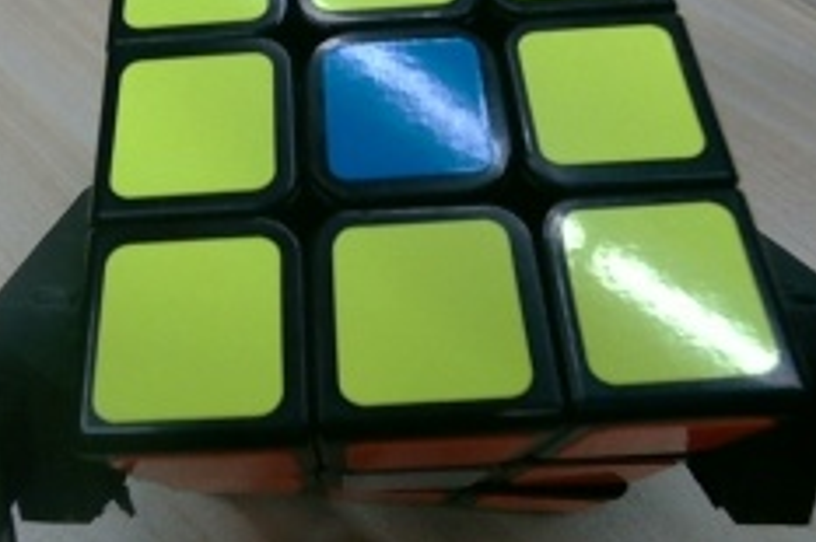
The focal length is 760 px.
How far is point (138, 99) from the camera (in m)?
0.06
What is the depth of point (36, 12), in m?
0.15
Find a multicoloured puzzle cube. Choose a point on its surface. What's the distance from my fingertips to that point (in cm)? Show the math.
Where the fingertips would meet: at (381, 215), depth ≈ 11.2 cm
Multicoloured puzzle cube: at (432, 309), depth ≈ 5.2 cm
Forward = object depth - fingertip depth = 5.2 - 11.2 = -6.0 cm
Right of the fingertips ≈ -0.1 cm
Down from the fingertips ≈ 0.3 cm
Straight-line distance = √(forward² + right² + down²) = √((-6.0)² + (-0.1)² + 0.3²) = 6.0 cm
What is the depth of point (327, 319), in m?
0.05
